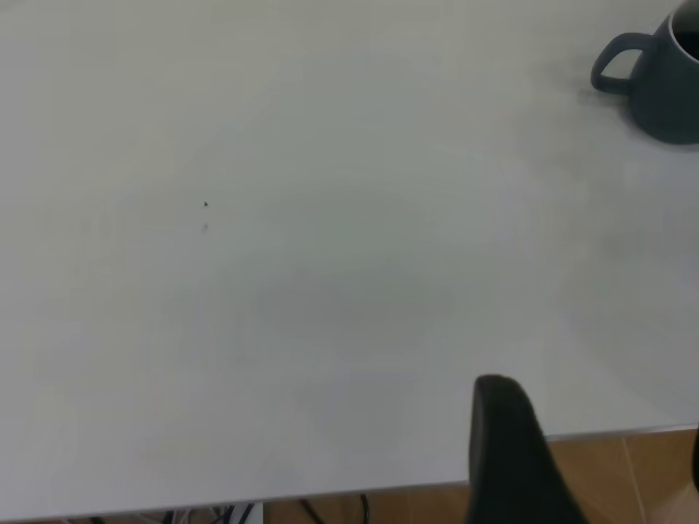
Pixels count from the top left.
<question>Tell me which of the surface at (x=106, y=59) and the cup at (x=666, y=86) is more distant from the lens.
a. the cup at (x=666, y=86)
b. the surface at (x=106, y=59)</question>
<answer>b</answer>
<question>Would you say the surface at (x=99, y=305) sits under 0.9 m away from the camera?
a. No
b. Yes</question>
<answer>b</answer>
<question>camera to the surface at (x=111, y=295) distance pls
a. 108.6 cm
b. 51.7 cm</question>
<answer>b</answer>
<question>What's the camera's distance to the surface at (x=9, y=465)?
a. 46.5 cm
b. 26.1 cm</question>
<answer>a</answer>
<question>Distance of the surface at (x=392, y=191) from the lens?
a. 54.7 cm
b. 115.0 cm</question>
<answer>a</answer>
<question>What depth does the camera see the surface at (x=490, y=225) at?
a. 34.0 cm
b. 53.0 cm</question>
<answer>b</answer>
